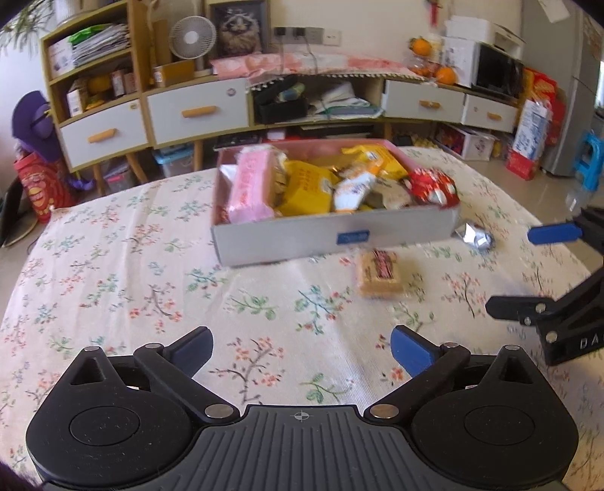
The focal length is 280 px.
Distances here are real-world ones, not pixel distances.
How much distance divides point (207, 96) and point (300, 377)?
0.987 meters

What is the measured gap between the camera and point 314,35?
0.980m

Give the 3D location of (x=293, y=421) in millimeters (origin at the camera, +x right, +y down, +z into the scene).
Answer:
(-2, 36, 57)

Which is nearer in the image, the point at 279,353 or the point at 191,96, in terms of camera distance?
the point at 279,353

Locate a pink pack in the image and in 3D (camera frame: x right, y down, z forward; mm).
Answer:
[250,185], at (-46, -66, 238)

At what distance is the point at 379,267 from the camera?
8.91 inches

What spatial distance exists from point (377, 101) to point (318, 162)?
0.922m

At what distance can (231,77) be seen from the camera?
0.817 meters

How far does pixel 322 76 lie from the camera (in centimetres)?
97.0

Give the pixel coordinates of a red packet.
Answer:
(433, 188)

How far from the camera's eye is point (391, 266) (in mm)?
228

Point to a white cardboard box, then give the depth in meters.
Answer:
(332, 237), 0.254 meters

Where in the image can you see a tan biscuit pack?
(379,273)

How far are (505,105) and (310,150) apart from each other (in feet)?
4.889

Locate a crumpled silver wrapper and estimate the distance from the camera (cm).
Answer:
[473, 235], 27.8 cm

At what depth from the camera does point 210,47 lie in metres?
0.790

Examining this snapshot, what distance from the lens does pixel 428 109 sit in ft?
3.457

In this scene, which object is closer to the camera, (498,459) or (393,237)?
(498,459)

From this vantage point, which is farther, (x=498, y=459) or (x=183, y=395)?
(x=183, y=395)

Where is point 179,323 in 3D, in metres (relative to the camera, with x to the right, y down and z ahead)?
(-0.103, 0.052, 0.215)

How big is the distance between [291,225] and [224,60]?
0.959m

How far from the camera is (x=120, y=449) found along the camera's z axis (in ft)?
0.130
